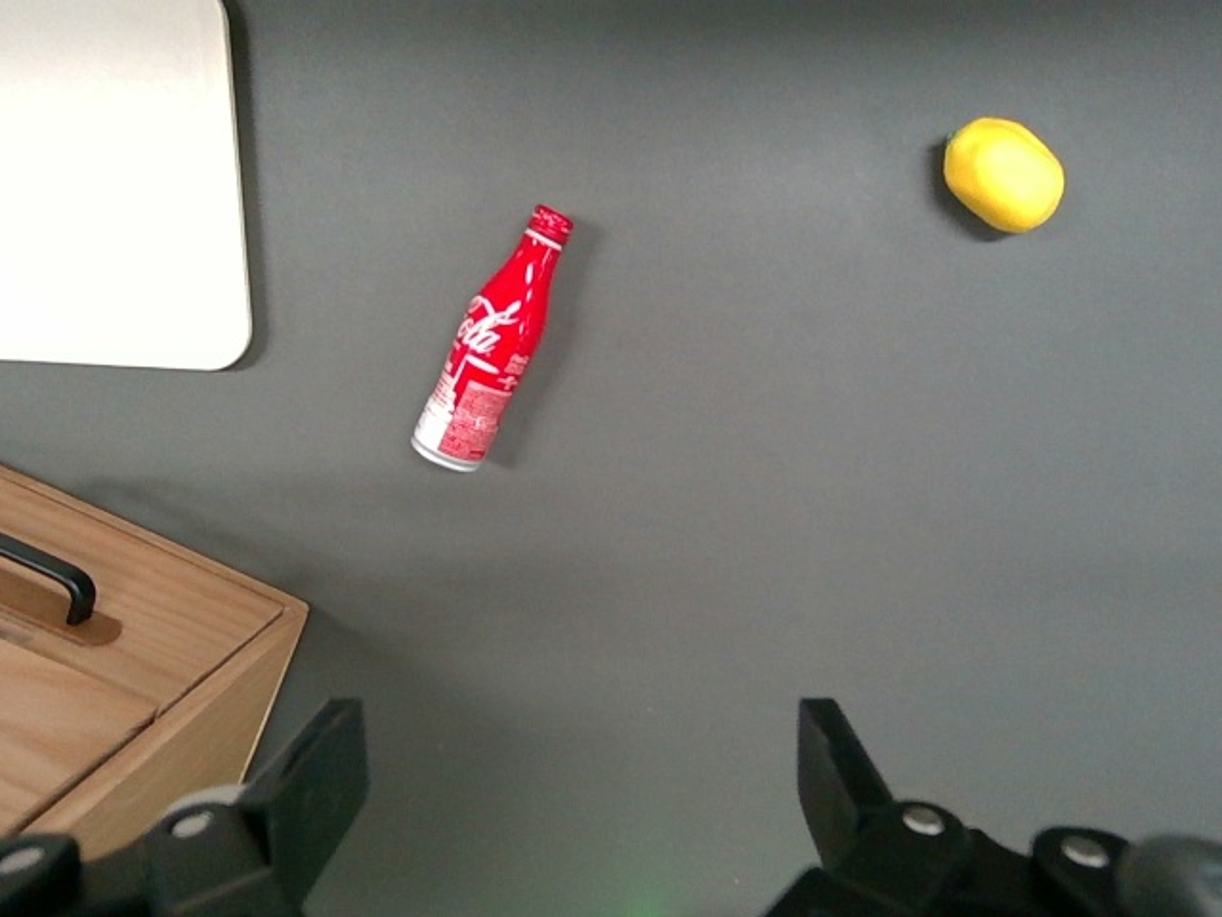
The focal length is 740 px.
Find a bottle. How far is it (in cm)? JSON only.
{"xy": [499, 335], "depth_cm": 49.0}
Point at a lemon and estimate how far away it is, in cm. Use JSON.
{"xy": [999, 167], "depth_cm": 45.3}
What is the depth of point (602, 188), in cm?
50.6
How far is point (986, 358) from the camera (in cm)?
52.2
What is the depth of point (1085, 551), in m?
0.554
